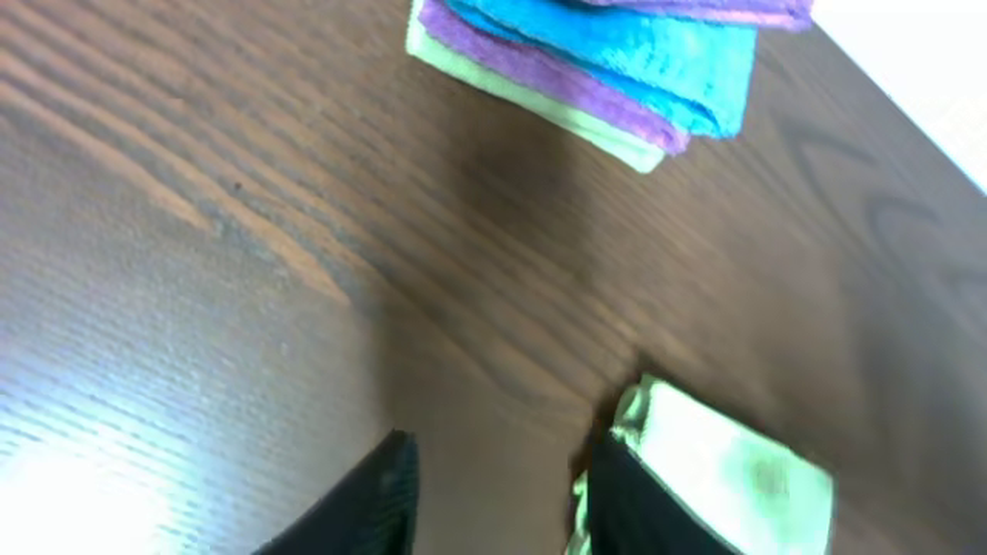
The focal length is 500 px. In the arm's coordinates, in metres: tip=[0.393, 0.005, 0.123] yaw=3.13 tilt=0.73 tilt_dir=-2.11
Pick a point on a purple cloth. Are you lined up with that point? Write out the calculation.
Purple cloth: at (529, 67)
Going straight down, the gripper lands at: (368, 399)
Offset right in the image ~ 0.059 m
Offset up in the image ~ 0.150 m
Image right, in the arm's axes = (cos(yaw), sin(yaw)) = (cos(3.13), sin(3.13)) = (-1.000, 0.012)
Image up, in the arm's axes = (-sin(yaw), cos(yaw)) = (-0.012, -1.000)
Move = offset right * image right + offset up * image up = 0.059 * (-1.000, 0.012) + 0.150 * (-0.012, -1.000) = (-0.061, -0.149) m
Target = tip + move = (0.393, 0.005) + (-0.061, -0.149) = (0.332, -0.144) m
Distance to move = sqrt((-0.061)**2 + (-0.149)**2) = 0.161 m
Lined up (within 0.02 m)? 0.161 >= 0.02, so no
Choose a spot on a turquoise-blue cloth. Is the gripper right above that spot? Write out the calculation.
Turquoise-blue cloth: at (676, 62)
Going straight down, the gripper lands at: (368, 399)
Offset right in the image ~ 0.105 m
Offset up in the image ~ 0.140 m
Image right, in the arm's axes = (cos(yaw), sin(yaw)) = (cos(3.13), sin(3.13)) = (-1.000, 0.012)
Image up, in the arm's axes = (-sin(yaw), cos(yaw)) = (-0.012, -1.000)
Move = offset right * image right + offset up * image up = 0.105 * (-1.000, 0.012) + 0.140 * (-0.012, -1.000) = (-0.107, -0.139) m
Target = tip + move = (0.393, 0.005) + (-0.107, -0.139) = (0.286, -0.134) m
Distance to move = sqrt((-0.107)**2 + (-0.139)**2) = 0.175 m
Lined up (within 0.02 m)? 0.175 >= 0.02, so no
